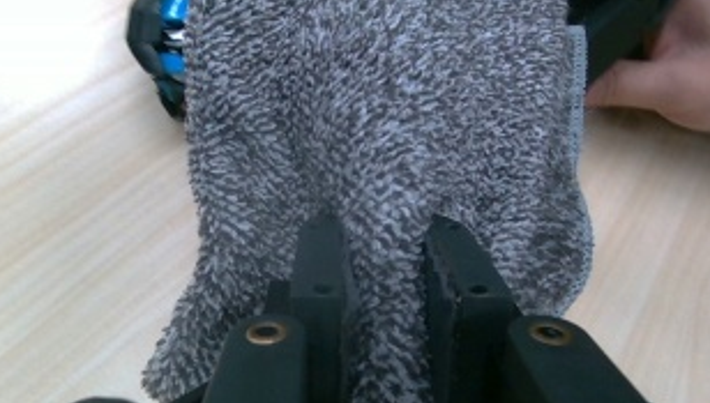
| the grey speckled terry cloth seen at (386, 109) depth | 10.7 cm. |
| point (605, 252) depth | 24.6 cm. |
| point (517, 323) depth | 7.3 cm. |
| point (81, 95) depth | 23.2 cm. |
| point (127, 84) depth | 24.1 cm. |
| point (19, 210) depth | 19.8 cm. |
